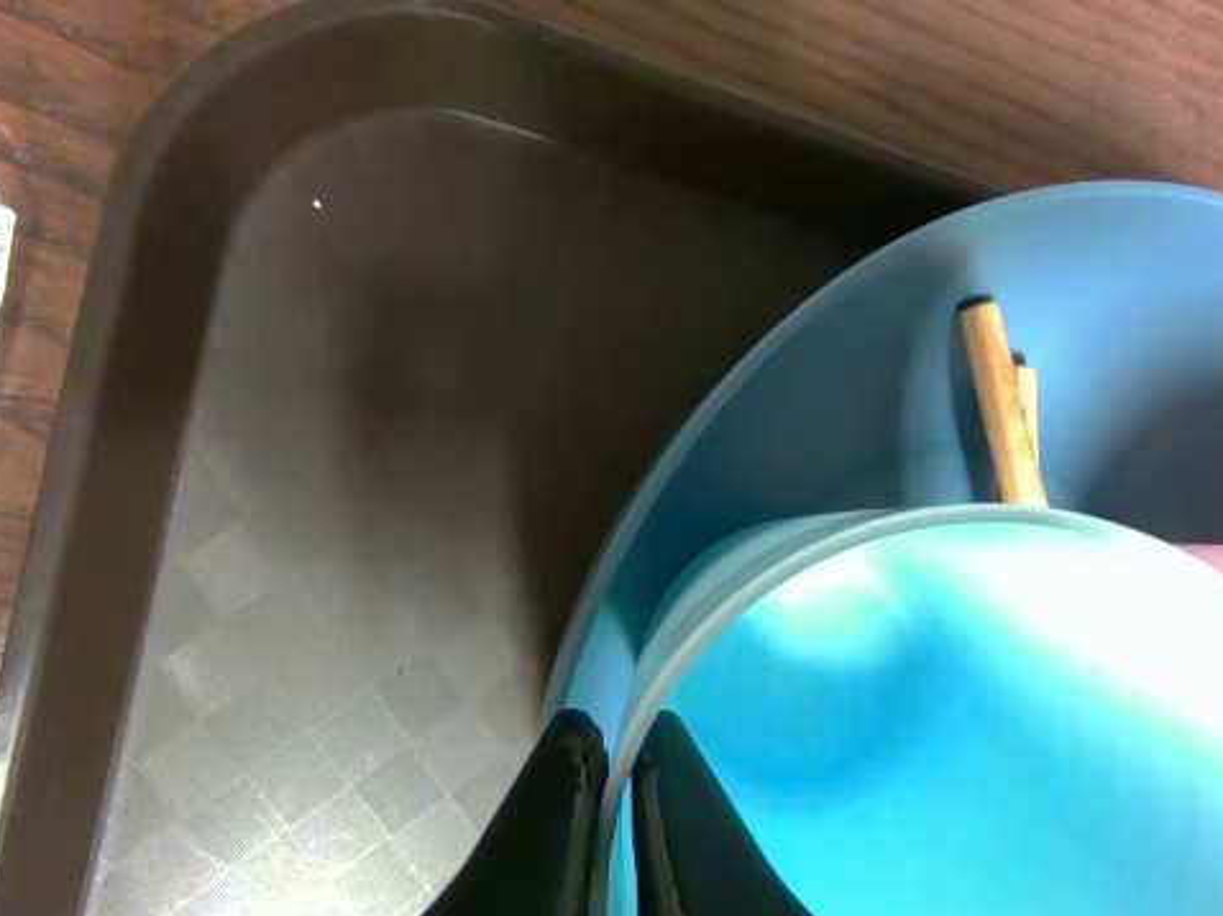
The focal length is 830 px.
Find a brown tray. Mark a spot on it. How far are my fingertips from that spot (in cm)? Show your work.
Where the fingertips would meet: pixel (596, 756), depth ~ 9.5 cm
Brown tray: pixel (464, 231), depth ~ 14.8 cm
Ahead = object depth - fingertip depth = 14.8 - 9.5 = 5.3 cm
Right of the fingertips ~ -2.4 cm
Down from the fingertips ~ -7.5 cm
Total distance = sqrt(ahead**2 + right**2 + down**2) = sqrt(5.3**2 + (-2.4)**2 + (-7.5)**2) = 9.5 cm
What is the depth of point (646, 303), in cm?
15.8
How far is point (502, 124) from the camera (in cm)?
14.9
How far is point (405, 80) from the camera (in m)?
0.141
